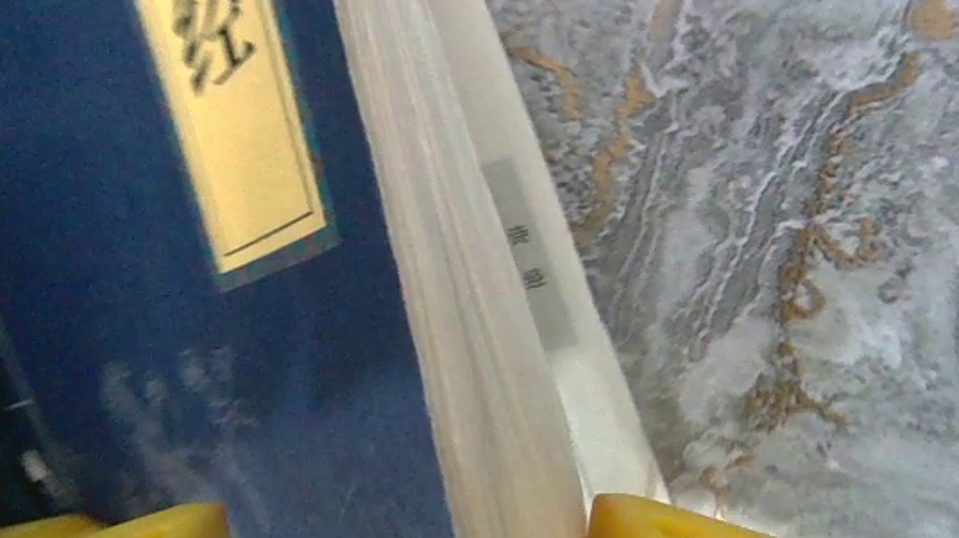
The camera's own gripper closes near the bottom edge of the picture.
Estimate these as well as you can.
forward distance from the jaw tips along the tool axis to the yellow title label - 3.6 cm
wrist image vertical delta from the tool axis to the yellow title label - Up 5.4 cm
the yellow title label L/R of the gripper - Left
